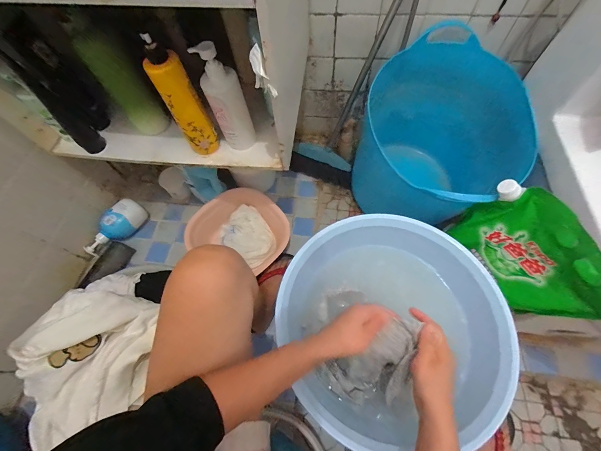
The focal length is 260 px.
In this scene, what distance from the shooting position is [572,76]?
504 millimetres

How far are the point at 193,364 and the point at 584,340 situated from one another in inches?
38.48

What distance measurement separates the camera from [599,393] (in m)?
0.635

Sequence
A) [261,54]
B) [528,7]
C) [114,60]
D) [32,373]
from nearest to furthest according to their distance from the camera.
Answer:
1. [261,54]
2. [32,373]
3. [114,60]
4. [528,7]

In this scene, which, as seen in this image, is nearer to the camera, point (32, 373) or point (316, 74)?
point (32, 373)

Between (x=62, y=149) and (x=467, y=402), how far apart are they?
982 mm

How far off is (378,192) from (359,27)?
0.454 m

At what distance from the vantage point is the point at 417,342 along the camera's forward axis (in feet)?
1.261

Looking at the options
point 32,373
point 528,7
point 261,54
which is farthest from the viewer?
point 528,7

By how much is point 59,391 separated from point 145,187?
2.327 feet

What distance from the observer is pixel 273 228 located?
2.635 feet

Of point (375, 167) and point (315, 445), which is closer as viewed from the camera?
point (315, 445)

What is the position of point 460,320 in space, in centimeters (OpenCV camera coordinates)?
(32.4, 19.1, 53.2)

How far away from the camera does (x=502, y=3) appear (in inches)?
24.42

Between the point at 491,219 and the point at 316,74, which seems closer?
the point at 491,219

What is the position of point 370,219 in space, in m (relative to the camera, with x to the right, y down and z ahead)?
(0.146, -0.011, 0.546)

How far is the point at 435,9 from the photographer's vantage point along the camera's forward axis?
66.0cm

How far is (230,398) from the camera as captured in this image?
12.65 inches

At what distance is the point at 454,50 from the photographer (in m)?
0.690

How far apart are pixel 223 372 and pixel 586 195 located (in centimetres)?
66.8

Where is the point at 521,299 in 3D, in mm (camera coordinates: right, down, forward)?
(461, 154, 547)

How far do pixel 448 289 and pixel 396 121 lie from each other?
21.71 inches

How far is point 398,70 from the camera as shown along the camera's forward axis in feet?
2.416
